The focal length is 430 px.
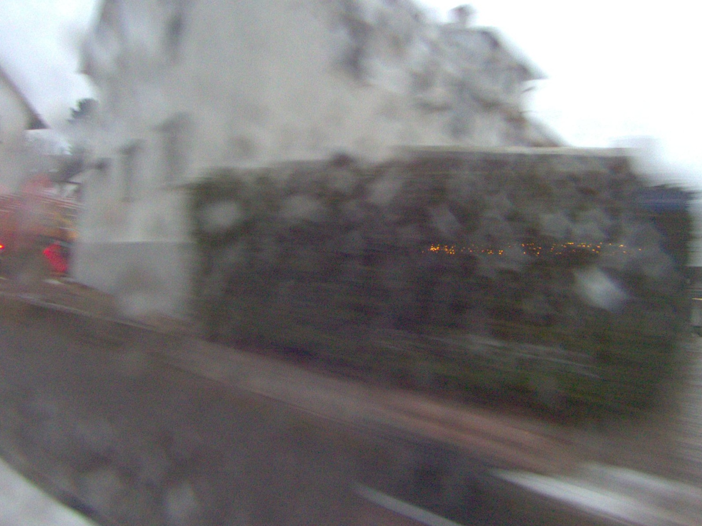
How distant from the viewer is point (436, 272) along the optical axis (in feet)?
12.7

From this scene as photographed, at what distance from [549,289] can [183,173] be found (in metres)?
6.13

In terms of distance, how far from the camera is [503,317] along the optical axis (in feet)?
12.0

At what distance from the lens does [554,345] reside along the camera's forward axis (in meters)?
3.41

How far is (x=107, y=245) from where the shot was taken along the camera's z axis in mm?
10182

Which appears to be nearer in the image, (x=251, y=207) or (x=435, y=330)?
(x=435, y=330)

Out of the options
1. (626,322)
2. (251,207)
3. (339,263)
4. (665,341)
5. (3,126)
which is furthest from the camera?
(3,126)

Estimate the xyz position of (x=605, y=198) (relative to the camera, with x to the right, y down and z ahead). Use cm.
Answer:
(199, -49, 345)

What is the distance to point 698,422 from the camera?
5.48 metres

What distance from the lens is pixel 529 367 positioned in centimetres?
346

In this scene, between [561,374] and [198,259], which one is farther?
[198,259]

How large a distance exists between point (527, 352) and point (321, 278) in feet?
6.61

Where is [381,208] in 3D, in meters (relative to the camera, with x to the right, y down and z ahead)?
(0.28, -0.49, 4.13)

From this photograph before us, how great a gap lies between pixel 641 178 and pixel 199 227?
442 centimetres

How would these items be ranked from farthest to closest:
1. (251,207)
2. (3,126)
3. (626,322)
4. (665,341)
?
1. (3,126)
2. (251,207)
3. (665,341)
4. (626,322)

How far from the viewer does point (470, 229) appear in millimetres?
3755

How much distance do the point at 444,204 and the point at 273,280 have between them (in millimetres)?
2036

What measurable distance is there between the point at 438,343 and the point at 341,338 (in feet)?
3.13

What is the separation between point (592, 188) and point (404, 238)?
1503mm

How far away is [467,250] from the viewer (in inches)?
159

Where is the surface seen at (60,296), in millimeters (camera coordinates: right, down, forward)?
(-4988, 552, 7289)

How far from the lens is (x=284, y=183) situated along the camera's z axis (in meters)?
4.61

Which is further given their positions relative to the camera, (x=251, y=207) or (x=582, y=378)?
(x=251, y=207)
